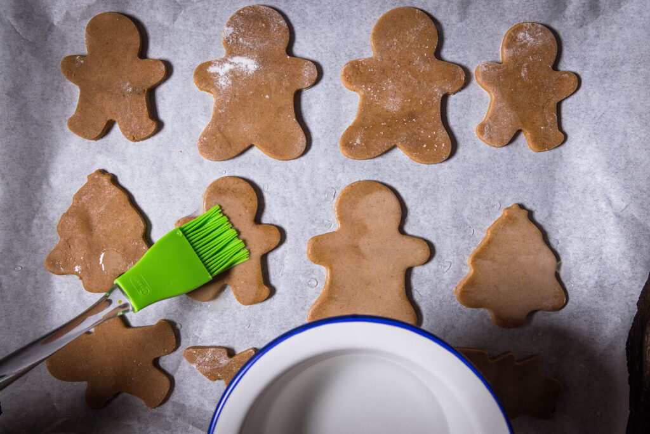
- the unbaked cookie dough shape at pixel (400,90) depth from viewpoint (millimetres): 368
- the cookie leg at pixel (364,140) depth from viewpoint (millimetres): 368
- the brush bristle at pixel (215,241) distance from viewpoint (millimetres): 363
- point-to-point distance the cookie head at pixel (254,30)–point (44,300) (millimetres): 212
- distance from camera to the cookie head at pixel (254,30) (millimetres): 370
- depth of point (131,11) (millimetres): 376
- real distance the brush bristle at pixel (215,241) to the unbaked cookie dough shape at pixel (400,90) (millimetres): 144
